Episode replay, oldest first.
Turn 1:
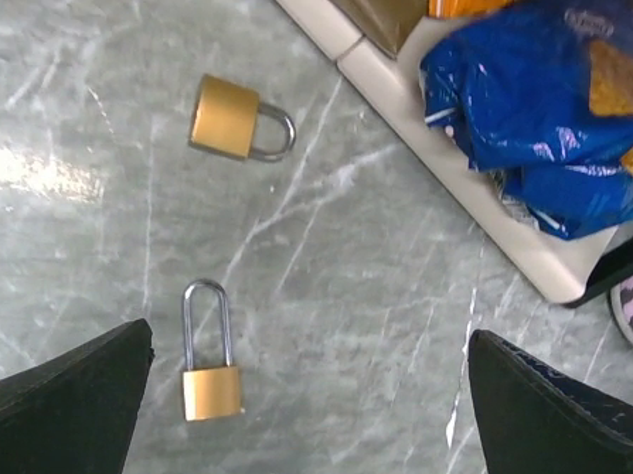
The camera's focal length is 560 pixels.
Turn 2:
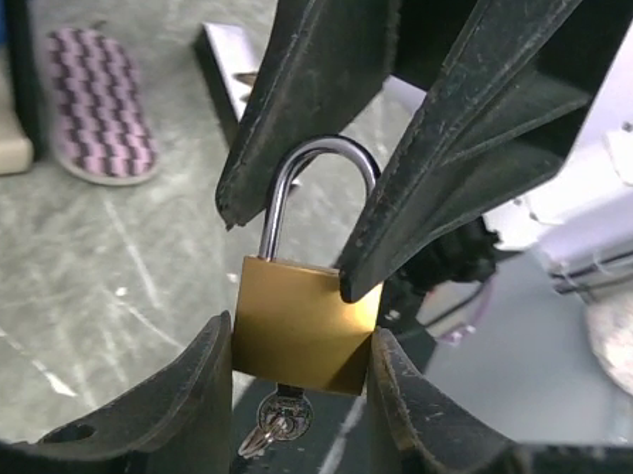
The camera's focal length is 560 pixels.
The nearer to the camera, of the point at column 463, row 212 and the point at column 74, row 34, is the point at column 463, row 212.
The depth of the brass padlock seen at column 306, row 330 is 6 inches.
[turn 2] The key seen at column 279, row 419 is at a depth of 6 inches.
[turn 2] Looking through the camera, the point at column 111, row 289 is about 18 inches away.
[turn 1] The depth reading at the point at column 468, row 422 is 15 inches.
